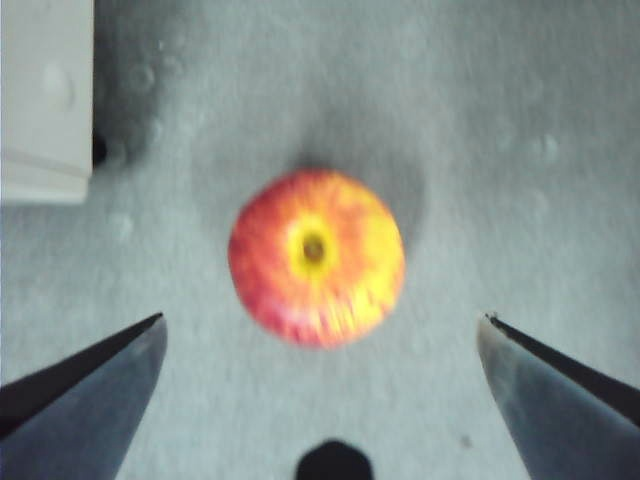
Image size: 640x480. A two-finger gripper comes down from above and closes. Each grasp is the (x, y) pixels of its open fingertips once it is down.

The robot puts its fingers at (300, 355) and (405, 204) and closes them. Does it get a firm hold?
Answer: Yes

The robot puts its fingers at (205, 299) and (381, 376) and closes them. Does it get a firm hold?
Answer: No

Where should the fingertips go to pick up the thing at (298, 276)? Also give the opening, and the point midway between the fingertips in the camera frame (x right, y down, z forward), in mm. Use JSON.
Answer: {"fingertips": [[304, 161], [335, 354]], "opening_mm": 90, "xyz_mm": [-4, 9, 207]}

